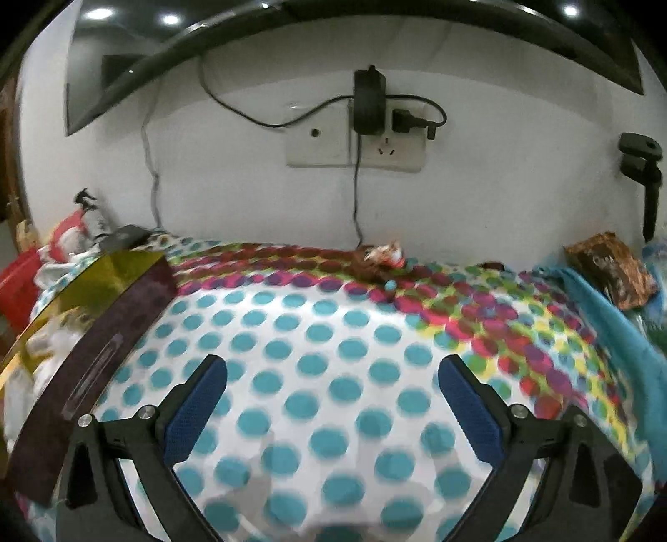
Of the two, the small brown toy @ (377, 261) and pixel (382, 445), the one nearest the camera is pixel (382, 445).
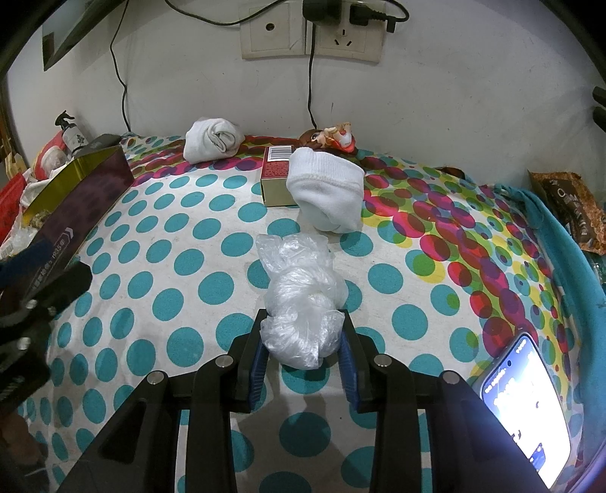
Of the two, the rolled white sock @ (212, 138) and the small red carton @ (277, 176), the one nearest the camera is the small red carton.
